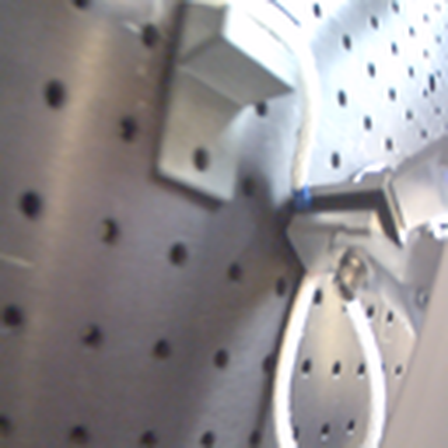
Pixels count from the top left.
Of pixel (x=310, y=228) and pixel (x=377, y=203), pixel (x=377, y=203) is higher.
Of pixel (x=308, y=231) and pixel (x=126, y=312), pixel (x=308, y=231) is higher.
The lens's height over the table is 10.6 centimetres.
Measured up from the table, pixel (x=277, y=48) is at 2.8 centimetres.
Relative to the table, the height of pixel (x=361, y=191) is 4.0 centimetres.
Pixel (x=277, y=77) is 2.8 centimetres above the table.
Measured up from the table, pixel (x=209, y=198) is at 0.0 centimetres.
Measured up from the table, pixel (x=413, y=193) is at 5.8 centimetres.
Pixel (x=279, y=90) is 2.4 centimetres above the table.
